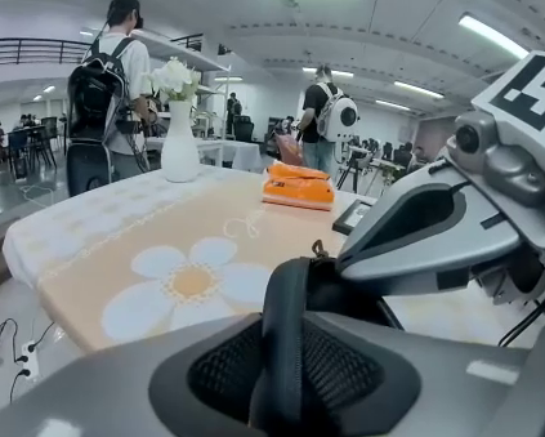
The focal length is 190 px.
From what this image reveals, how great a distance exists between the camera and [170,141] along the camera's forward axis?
44.5cm

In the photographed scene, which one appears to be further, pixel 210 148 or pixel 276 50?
pixel 276 50

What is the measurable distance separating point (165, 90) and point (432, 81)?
5521 millimetres

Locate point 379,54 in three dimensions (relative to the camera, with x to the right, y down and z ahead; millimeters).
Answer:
(2062, -3222, 2823)

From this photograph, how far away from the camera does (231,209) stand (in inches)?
14.81

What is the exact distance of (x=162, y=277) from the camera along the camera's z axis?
197 millimetres

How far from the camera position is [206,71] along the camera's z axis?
2788 mm

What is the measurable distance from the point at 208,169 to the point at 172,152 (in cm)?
18.4

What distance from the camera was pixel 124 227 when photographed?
27.0cm

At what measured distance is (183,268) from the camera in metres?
0.215

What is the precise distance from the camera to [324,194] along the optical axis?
1.336 feet

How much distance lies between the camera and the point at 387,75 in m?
3.648

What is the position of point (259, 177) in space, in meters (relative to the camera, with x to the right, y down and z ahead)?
(-0.042, -0.132, 0.614)

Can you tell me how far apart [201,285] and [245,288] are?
0.047 meters

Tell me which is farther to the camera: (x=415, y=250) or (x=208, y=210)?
(x=208, y=210)

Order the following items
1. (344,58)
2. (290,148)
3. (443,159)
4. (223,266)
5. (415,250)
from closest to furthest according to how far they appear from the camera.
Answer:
1. (415,250)
2. (443,159)
3. (223,266)
4. (290,148)
5. (344,58)

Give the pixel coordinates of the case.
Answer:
(290,317)

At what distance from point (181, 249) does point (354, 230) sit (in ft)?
0.711
